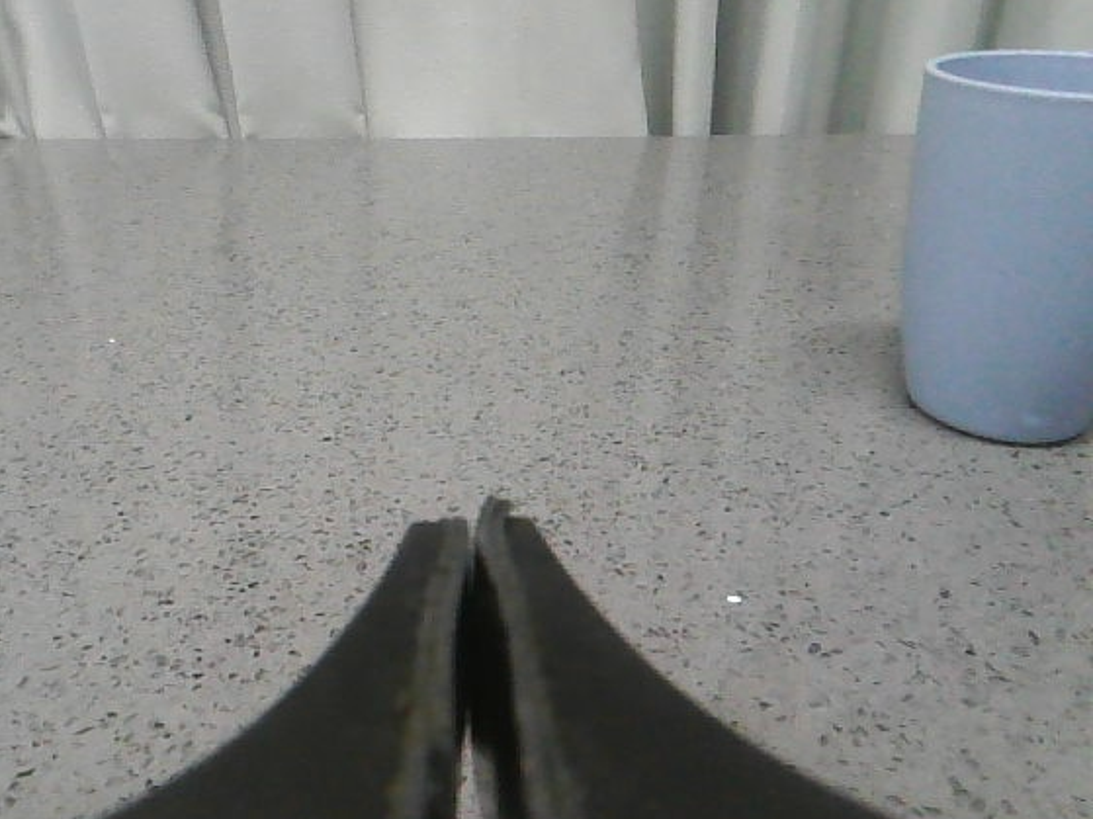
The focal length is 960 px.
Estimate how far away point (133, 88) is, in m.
0.651
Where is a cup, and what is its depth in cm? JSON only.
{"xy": [1000, 227], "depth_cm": 26.0}
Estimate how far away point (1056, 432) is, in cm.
28.7
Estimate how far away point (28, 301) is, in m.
0.403
